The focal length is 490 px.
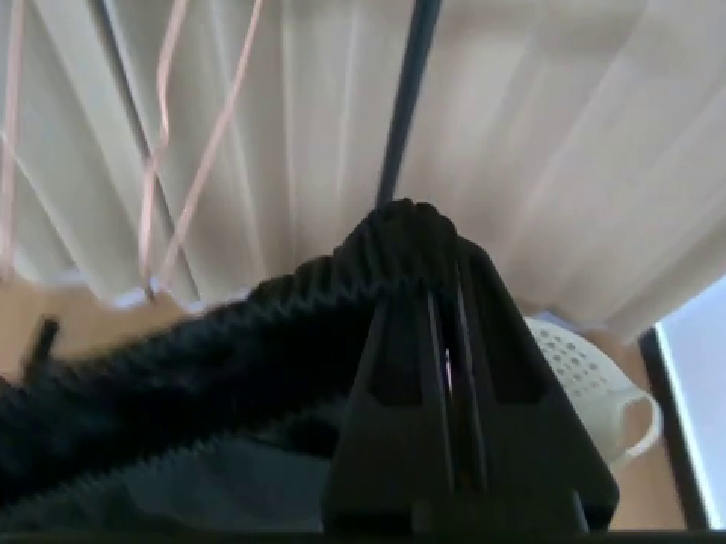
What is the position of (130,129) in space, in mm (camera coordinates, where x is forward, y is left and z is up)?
(824, 369, 230)

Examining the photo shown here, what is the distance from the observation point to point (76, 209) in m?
1.07

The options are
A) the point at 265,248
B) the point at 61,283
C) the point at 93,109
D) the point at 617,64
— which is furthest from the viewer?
the point at 61,283

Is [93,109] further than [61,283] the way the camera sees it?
No

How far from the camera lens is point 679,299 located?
1.20 m

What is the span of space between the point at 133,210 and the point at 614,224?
1019mm

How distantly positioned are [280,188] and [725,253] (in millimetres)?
987

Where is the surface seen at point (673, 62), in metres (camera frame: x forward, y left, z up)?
(0.667, -0.447, 0.301)

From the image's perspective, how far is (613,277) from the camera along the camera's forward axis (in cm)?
118.1

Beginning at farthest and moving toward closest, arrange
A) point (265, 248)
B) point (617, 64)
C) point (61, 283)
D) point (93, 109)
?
point (61, 283), point (265, 248), point (93, 109), point (617, 64)

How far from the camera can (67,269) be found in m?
1.37

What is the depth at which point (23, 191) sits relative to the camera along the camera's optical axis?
1.10 meters

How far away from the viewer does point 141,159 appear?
0.88m

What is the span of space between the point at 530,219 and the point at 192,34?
0.68 meters

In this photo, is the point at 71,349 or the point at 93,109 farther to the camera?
the point at 71,349

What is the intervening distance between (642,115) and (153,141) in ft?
2.63

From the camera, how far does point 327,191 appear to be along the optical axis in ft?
3.12

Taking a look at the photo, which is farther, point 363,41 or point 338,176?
point 338,176

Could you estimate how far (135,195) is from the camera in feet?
3.32

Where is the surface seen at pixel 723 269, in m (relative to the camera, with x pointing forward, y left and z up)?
(1.068, -0.837, 0.005)

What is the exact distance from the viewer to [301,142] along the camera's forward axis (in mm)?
891

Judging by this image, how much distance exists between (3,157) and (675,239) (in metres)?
1.41

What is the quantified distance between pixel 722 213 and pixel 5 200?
1.51m
